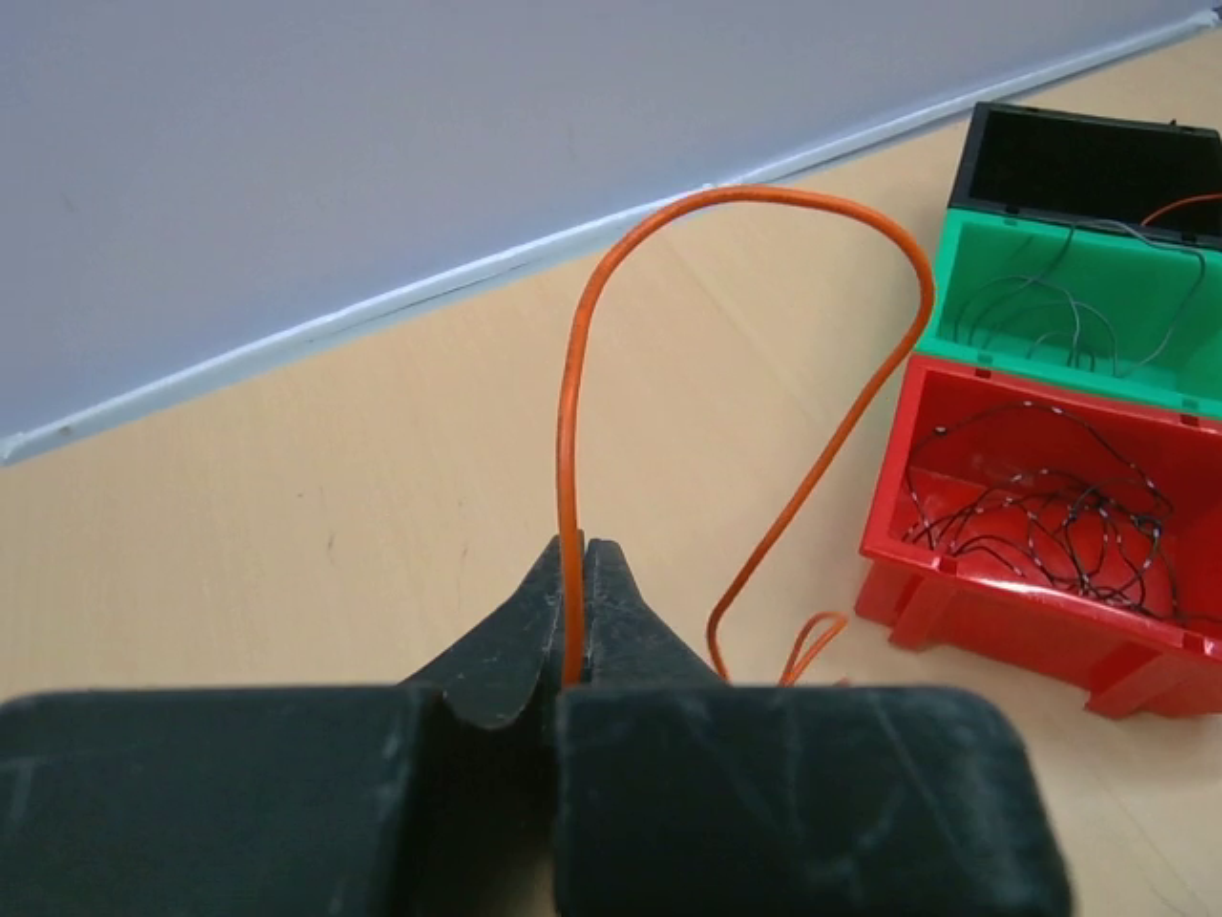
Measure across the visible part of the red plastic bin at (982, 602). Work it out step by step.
Physical size ~ 12.9 cm
Edges: (1031, 670), (1094, 398)
Apparent size = sqrt((1094 - 1031)**2 + (670 - 398)**2) = 279 px
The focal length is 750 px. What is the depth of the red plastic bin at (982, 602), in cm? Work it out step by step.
Depth = focal length * physical size / apparent size = 750 * 12.9 / 279 = 34.7 cm
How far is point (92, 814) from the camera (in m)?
0.031
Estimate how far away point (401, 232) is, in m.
0.514
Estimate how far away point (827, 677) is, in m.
0.358
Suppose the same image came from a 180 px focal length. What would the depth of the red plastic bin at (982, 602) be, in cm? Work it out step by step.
Depth = focal length * physical size / apparent size = 180 * 12.9 / 279 = 8.3 cm
